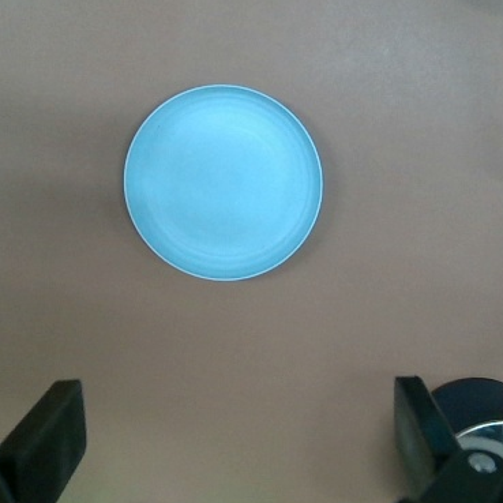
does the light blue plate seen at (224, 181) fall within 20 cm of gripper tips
no
